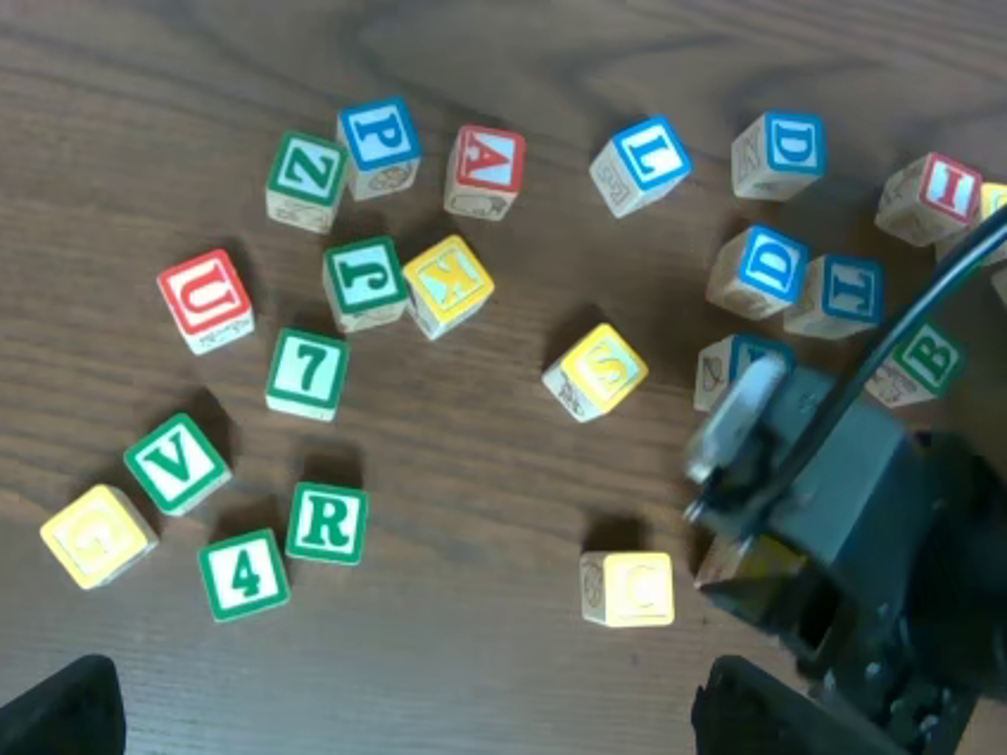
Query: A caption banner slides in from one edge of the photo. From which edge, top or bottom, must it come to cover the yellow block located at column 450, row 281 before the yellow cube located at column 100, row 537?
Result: Top.
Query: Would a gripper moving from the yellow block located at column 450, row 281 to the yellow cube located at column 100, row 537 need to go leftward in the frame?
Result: Yes.
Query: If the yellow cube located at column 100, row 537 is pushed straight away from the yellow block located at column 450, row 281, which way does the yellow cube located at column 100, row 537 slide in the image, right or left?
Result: Left.
